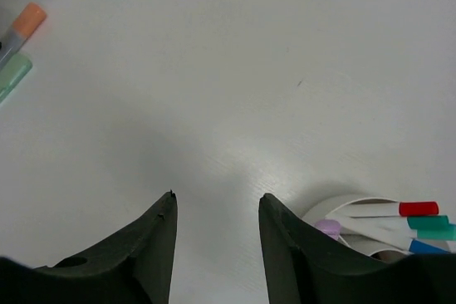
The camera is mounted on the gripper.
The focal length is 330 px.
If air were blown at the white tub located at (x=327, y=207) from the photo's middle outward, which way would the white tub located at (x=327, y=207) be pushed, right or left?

Right

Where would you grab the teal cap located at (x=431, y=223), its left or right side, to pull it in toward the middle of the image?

Left

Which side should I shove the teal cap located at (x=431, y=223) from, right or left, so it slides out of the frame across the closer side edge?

Left

